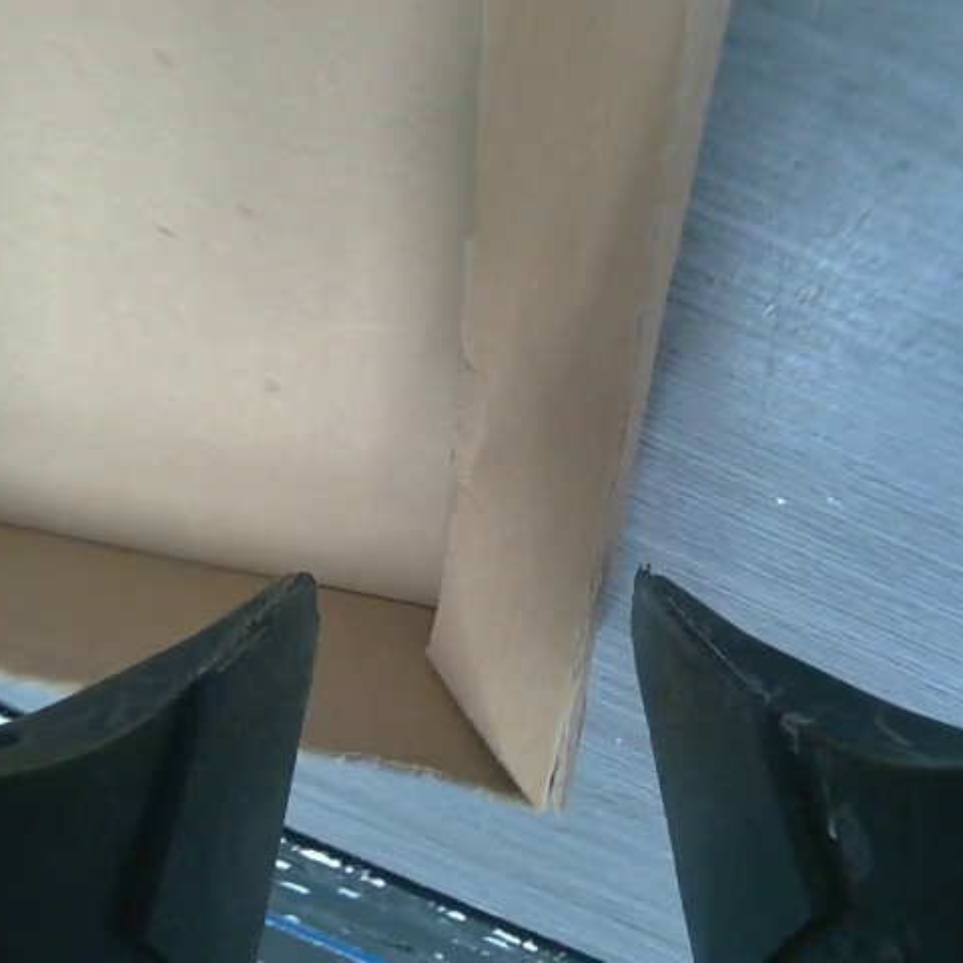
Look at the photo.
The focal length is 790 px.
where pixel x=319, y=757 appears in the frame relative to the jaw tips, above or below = below
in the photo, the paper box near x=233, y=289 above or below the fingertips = above
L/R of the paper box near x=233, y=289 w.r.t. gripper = left
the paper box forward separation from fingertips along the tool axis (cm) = 8.7
